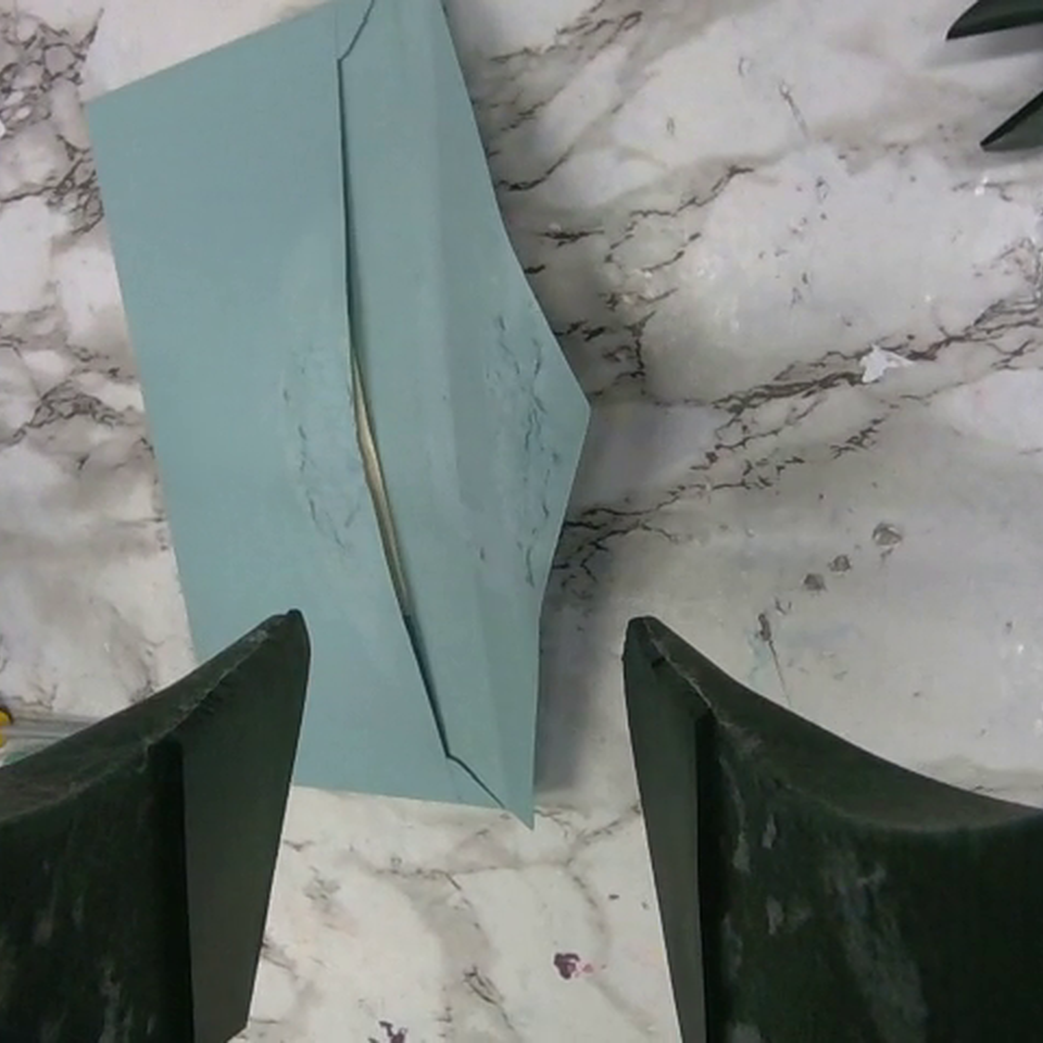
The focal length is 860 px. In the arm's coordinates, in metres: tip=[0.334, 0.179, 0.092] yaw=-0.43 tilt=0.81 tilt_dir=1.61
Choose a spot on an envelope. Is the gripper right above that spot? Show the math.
Envelope: at (366, 403)
Spot straight below the gripper: (605, 555)
Error right in the picture ~ -0.069 m
Error up in the picture ~ 0.039 m
Picture right, in the arm's axes = (cos(yaw), sin(yaw)) = (cos(-0.43), sin(-0.43)) = (0.909, -0.417)
Picture up, in the arm's axes = (-sin(yaw), cos(yaw)) = (0.417, 0.909)
Move = error right * picture right + error up * picture up = -0.069 * (0.909, -0.417) + 0.039 * (0.417, 0.909) = (-0.046, 0.064) m
Goal = tip + move = (0.334, 0.179) + (-0.046, 0.064) = (0.288, 0.243) m
Length of the move = sqrt((-0.046)**2 + 0.064**2) = 0.079 m
Lined up (within 0.02 m)? 0.079 >= 0.02, so no
